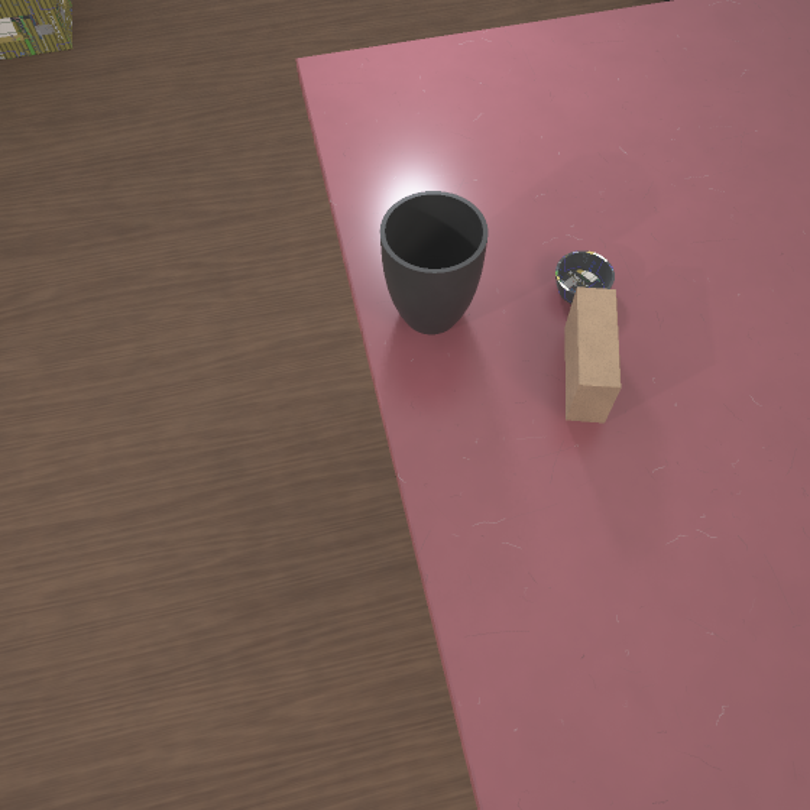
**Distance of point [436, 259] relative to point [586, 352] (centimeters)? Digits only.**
18.4

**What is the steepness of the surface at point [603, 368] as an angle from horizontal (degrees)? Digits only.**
0

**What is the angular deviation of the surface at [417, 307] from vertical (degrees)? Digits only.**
7

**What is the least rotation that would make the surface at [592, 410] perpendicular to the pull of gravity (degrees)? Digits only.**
90

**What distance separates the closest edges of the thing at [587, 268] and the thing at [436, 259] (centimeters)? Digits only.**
8.7

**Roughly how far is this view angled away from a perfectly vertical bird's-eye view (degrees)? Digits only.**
29

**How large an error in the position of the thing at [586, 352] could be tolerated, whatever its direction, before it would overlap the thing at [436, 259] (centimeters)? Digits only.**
8.9

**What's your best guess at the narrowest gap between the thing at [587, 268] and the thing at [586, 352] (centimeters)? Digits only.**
2.1

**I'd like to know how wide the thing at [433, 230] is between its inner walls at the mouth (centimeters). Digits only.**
8.6

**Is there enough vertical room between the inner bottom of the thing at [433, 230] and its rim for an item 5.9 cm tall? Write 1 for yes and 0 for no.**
1

